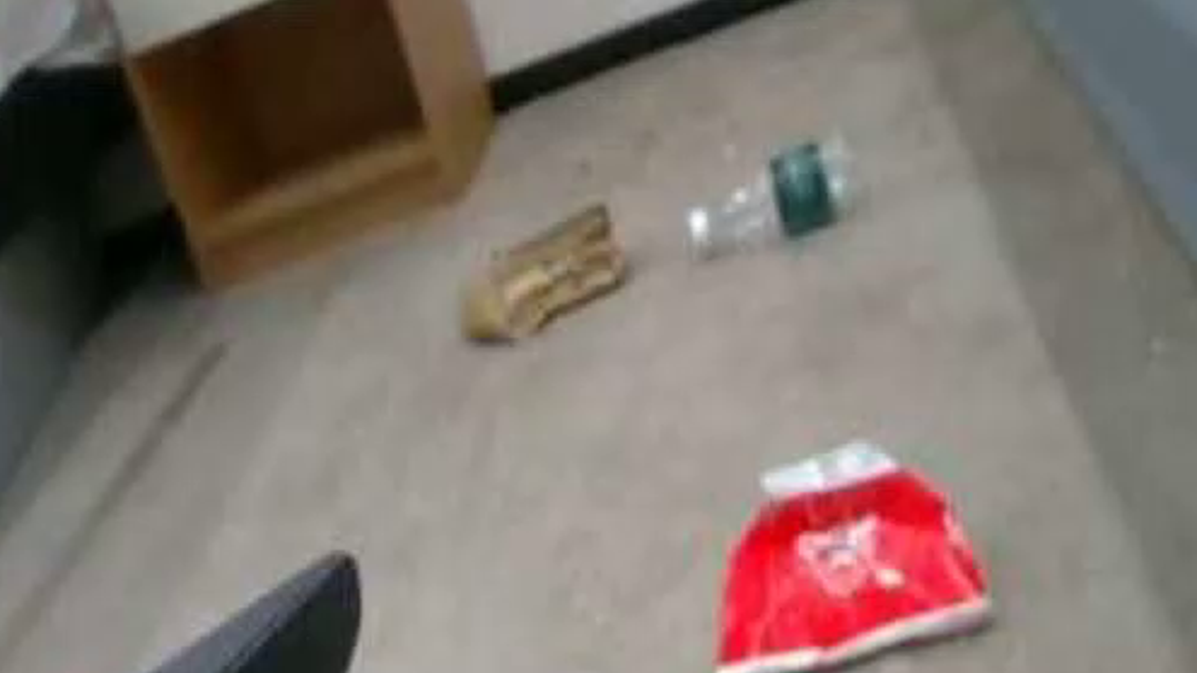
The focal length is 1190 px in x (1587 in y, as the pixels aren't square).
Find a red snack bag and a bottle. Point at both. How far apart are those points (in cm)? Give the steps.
Red snack bag: pixel (857, 563), depth ≈ 72.6 cm
Bottle: pixel (809, 184), depth ≈ 120.6 cm
Difference across the image ≈ 24.5 cm
Depth difference = 120.6 − 72.6 = 48.0 cm
Total distance = √(difference across the image² + depth difference²) = √(24.5² + 48.0²) = 53.9 cm
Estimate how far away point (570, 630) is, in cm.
84.1
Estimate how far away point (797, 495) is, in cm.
73.9
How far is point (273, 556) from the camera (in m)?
1.07
